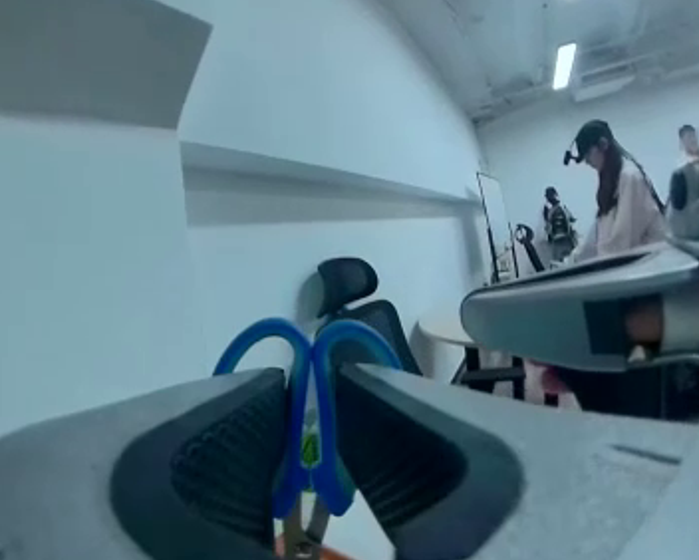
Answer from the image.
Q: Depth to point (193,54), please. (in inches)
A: 14.0 in.
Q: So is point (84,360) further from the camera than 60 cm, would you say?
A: No.
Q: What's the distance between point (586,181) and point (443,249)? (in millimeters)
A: 3438 mm.
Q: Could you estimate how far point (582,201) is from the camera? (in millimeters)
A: 3849 mm.
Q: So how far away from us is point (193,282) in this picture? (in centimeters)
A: 47.6 cm.
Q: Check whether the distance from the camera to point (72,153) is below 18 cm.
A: No.
